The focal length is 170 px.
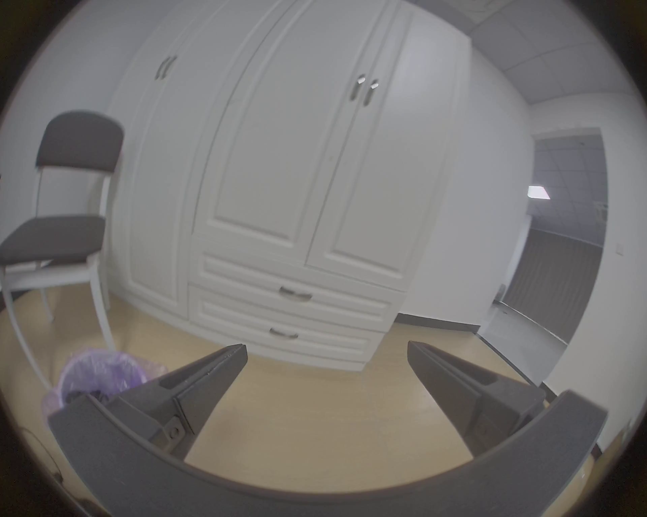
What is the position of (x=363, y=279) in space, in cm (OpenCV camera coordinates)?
(13.7, 7.2, 59.4)

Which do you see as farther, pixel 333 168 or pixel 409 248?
pixel 409 248

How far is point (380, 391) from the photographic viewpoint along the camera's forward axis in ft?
2.114

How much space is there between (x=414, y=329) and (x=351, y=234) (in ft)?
4.031

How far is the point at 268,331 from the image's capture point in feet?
2.043

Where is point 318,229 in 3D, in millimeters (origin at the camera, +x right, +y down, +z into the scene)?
(-14, -91, 536)

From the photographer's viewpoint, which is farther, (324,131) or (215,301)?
(215,301)

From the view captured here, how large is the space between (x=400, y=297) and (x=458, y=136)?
657 mm

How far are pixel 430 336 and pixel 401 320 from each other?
0.298m

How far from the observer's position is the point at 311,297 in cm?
58.3

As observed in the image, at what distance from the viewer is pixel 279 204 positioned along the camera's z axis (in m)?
0.504

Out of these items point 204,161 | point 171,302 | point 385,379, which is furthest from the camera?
point 385,379

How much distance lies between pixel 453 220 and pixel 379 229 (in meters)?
0.991

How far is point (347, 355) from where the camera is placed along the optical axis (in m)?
0.688

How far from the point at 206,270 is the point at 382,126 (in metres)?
0.750

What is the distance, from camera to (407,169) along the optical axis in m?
0.500

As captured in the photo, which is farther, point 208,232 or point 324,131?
point 208,232

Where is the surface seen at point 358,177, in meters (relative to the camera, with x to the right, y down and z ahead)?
(0.106, -0.248, 0.500)

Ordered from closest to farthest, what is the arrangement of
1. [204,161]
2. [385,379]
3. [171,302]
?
1. [204,161]
2. [171,302]
3. [385,379]

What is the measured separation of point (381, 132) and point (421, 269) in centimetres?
103.3

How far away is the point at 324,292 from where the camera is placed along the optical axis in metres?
0.588

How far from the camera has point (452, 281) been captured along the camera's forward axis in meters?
1.273

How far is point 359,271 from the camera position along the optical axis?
585 millimetres
